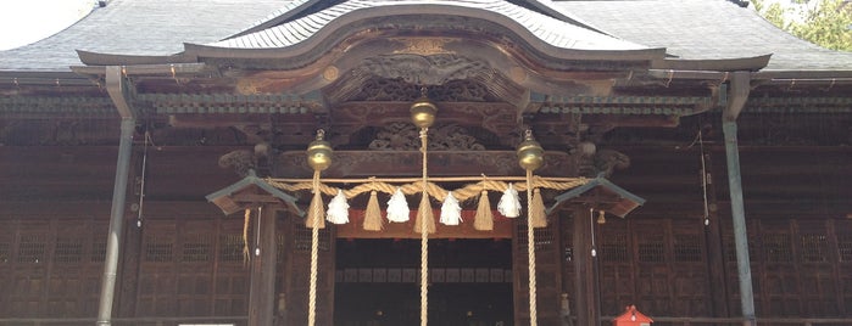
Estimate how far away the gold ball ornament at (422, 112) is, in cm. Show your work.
Endpoints: (424, 97), (424, 128)
Real size ≈ 33.4 cm
Size in the image = 128 - 97 = 31 px
Focal length ≈ 690 px
Depth = focal length × real size / size in the image = 690 × 33.4 / 31 = 743.4 cm
